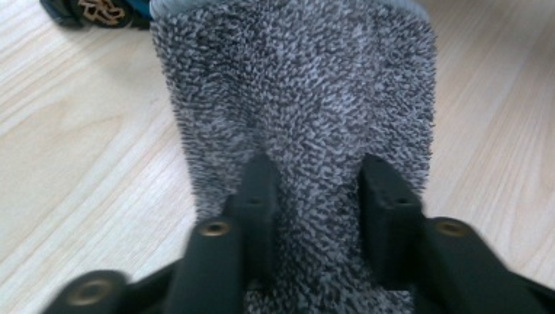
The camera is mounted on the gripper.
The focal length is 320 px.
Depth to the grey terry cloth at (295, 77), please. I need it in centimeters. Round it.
9 cm
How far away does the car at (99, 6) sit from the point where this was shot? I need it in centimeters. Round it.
13 cm
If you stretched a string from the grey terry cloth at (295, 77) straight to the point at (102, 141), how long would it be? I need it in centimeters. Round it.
9 cm
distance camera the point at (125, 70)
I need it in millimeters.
138 mm
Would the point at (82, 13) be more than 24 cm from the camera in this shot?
no
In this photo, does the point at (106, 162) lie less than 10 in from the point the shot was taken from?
yes
